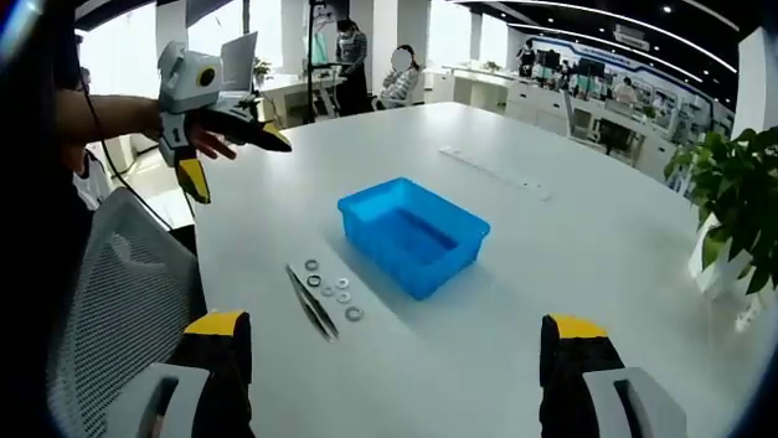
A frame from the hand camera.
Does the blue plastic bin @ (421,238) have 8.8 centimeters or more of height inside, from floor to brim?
no
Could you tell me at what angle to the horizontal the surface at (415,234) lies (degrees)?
2
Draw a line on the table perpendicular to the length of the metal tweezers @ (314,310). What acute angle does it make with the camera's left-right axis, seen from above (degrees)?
37
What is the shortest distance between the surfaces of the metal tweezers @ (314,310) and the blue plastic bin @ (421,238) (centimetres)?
8.0
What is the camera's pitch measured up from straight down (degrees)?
54
